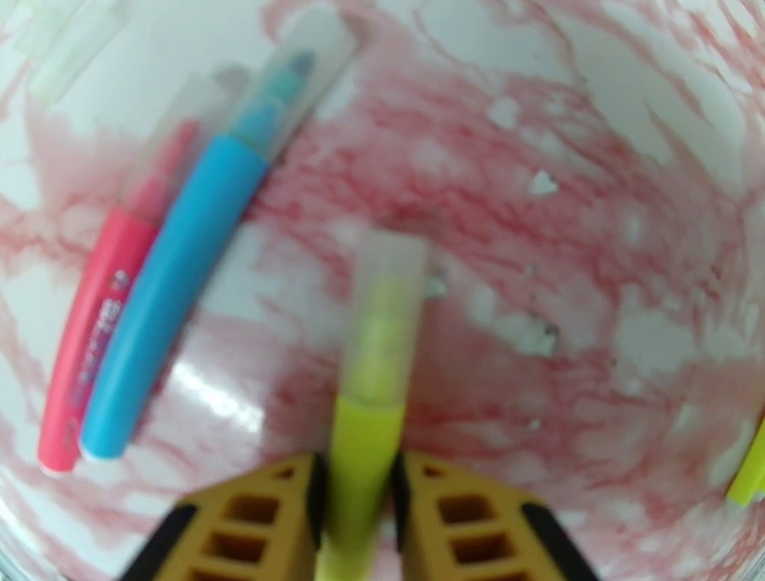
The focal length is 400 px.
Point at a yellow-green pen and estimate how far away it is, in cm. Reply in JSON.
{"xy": [367, 420], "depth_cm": 7.9}
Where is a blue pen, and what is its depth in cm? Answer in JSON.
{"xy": [176, 287], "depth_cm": 8.1}
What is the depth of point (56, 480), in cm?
10.1
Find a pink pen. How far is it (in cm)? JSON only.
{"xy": [96, 324], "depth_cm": 8.3}
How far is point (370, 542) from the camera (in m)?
0.083
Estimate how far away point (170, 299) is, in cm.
8.1
